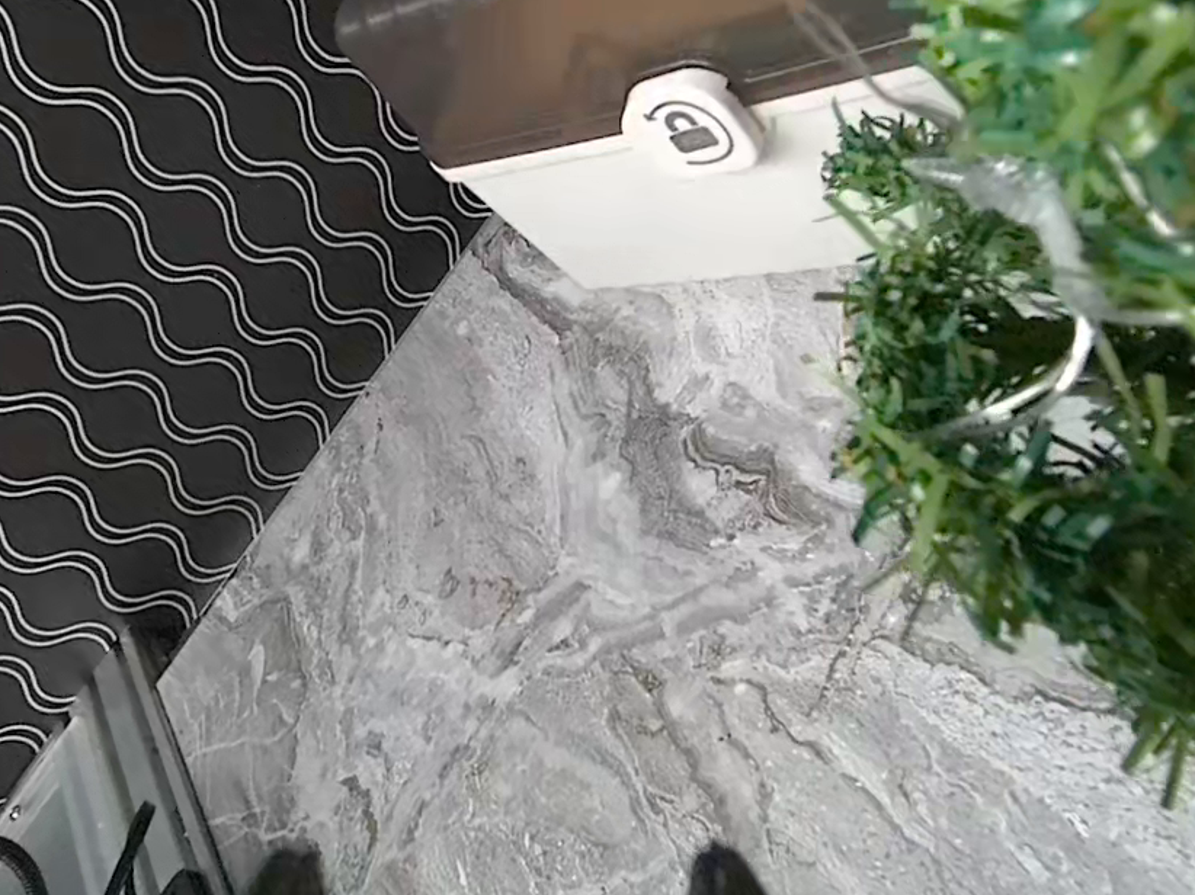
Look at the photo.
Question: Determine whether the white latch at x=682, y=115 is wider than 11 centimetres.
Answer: no

